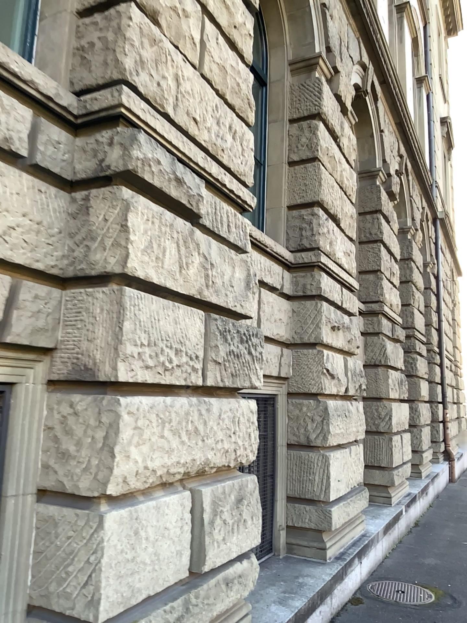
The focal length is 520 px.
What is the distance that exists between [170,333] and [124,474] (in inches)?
29.5

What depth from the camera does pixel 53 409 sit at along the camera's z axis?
244cm

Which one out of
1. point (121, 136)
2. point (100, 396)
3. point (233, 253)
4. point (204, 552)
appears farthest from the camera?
point (233, 253)

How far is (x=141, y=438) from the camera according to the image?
244 centimetres

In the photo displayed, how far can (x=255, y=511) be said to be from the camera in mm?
3465

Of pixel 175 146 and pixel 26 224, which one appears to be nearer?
pixel 26 224

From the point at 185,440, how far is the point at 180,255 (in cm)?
101

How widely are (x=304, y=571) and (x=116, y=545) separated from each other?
112 inches

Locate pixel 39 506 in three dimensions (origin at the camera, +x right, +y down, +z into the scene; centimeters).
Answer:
(-88, 92, 237)

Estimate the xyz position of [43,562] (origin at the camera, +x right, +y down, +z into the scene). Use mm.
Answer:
(-842, 1148, 2324)

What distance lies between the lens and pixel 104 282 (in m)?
2.57

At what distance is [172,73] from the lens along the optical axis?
3094mm

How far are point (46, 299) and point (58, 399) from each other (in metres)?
0.48

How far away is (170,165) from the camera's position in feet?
9.47

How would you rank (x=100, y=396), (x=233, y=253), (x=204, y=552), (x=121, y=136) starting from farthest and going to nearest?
1. (x=233, y=253)
2. (x=204, y=552)
3. (x=121, y=136)
4. (x=100, y=396)

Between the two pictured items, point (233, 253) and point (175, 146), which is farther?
point (233, 253)

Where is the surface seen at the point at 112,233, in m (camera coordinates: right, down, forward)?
(-0.58, -0.34, 2.52)

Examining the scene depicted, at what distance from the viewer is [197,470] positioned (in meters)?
2.95

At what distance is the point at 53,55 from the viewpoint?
9.27 feet

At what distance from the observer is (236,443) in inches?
132

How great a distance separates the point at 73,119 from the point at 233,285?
4.88 feet

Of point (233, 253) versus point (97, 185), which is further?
point (233, 253)

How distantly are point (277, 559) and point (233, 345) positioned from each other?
8.18 feet
